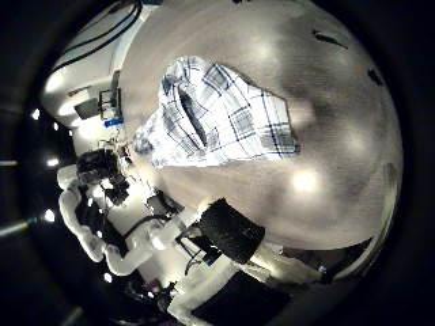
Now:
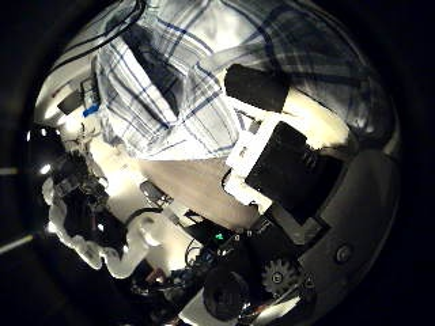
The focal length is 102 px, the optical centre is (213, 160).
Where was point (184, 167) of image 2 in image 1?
[202, 174]
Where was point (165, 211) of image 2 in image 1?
[174, 219]
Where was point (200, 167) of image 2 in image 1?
[214, 172]
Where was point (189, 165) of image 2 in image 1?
[206, 171]
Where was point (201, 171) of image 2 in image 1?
[214, 175]
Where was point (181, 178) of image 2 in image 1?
[198, 183]
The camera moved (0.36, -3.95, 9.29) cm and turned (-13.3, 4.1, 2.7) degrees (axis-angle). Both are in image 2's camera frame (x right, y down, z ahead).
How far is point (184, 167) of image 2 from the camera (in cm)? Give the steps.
Same point in image 1: (202, 174)
Lens distortion: small
Corrected for the turn = (202, 174) rotated by (13.3, -4.1, -2.7) degrees = (195, 151)
Parallax in y = 151 - 167 = -16 px
Pixels from centre = 151 - 160 = -9 px
Depth = (focal length * move down - pixels from centre * move ahead) / parallax = (102 * (-3.95) - (-9) * 9.29) / (-16) = (-402.9 - (-83.61)) / (-16) = -319.29 / (-16) = 20.0 cm
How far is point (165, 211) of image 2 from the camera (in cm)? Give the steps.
Same point in image 1: (174, 219)
Lens distortion: too large to triangulate
Depth by eye ≈ 45.7 cm
